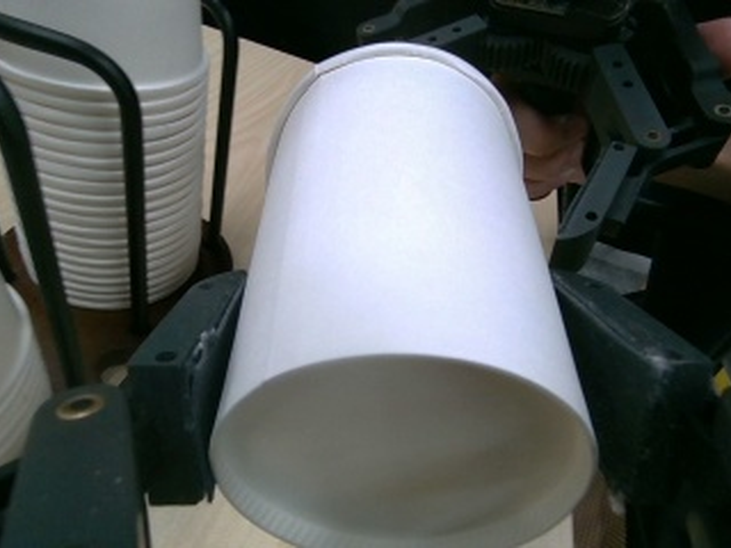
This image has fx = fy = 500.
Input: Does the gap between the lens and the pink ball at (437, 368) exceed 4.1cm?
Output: Pink ball not found
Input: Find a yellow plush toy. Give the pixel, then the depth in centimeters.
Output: No yellow plush toy in this image
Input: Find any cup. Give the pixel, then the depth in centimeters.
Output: (400, 284), 6.5cm
